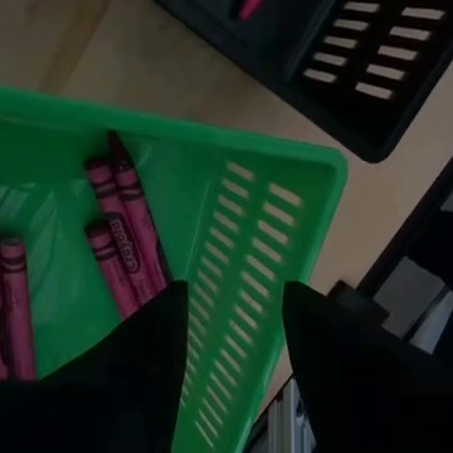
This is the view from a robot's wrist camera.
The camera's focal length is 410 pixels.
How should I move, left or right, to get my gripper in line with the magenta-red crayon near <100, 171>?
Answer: Hmm, left.
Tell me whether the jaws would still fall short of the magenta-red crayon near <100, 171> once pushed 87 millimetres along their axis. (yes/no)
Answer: No.
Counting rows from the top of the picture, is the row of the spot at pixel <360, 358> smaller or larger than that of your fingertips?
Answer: The row number is larger for the spot at pixel <360, 358>.
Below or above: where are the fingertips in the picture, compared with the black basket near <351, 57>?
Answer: In the picture, the fingertips are below the black basket near <351, 57>.
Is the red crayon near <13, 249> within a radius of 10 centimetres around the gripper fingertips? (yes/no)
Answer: Yes.
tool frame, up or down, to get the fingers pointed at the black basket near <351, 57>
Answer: In the tool frame, pointing straight at the black basket near <351, 57> requires the gripper to move up.
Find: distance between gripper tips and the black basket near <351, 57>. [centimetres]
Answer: The fingertips are 9.7 centimetres from the black basket near <351, 57>.
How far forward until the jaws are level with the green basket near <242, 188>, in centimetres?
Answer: 5.5 centimetres or so.
